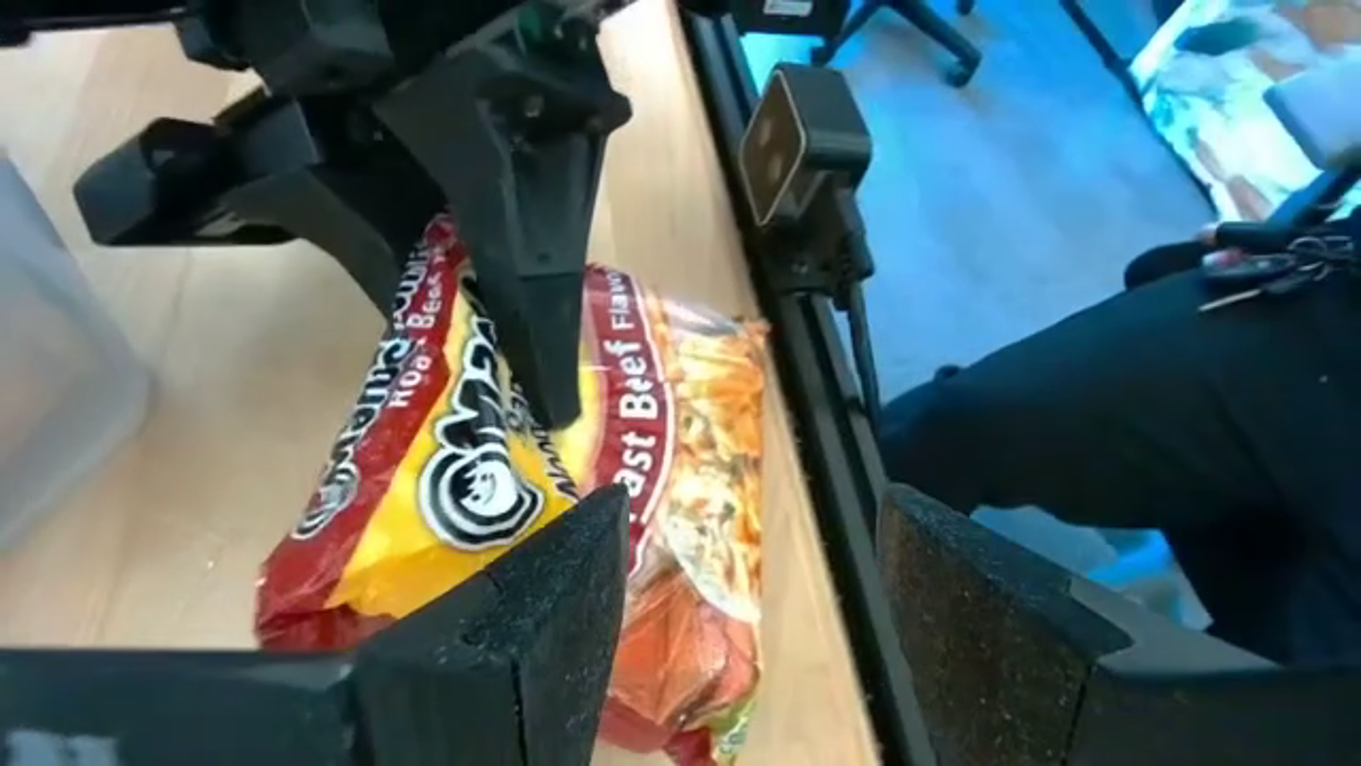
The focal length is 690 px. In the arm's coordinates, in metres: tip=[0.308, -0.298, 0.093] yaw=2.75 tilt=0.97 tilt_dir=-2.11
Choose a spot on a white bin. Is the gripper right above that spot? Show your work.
White bin: at (73, 373)
Spot straight below the gripper: (692, 592)
Gap right in the image: about -0.163 m
Gap up in the image: about 0.062 m
Image right, in the arm's axes = (cos(yaw), sin(yaw)) = (cos(2.75), sin(2.75)) = (-0.924, 0.382)
Image up, in the arm's axes = (-sin(yaw), cos(yaw)) = (-0.382, -0.924)
Move = gap right * image right + gap up * image up = -0.163 * (-0.924, 0.382) + 0.062 * (-0.382, -0.924) = (0.127, -0.120) m
Target = tip + move = (0.308, -0.298) + (0.127, -0.120) = (0.435, -0.418) m
Distance to move = sqrt(0.127^2 + (-0.120)^2) = 0.175 m
Lined up (within 0.02 m)? 0.175 >= 0.02, so no
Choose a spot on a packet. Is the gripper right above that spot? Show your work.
Packet: at (451, 477)
Spot straight below the gripper: (692, 592)
Gap right in the image: about -0.048 m
Gap up in the image: about 0.006 m
Image right, in the arm's axes = (cos(yaw), sin(yaw)) = (cos(2.75), sin(2.75)) = (-0.924, 0.382)
Image up, in the arm's axes = (-sin(yaw), cos(yaw)) = (-0.382, -0.924)
Move = gap right * image right + gap up * image up = -0.048 * (-0.924, 0.382) + 0.006 * (-0.382, -0.924) = (0.042, -0.024) m
Target = tip + move = (0.308, -0.298) + (0.042, -0.024) = (0.350, -0.322) m
Distance to move = sqrt(0.042^2 + (-0.024)^2) = 0.048 m
Lined up (within 0.02 m)? 0.048 >= 0.02, so no
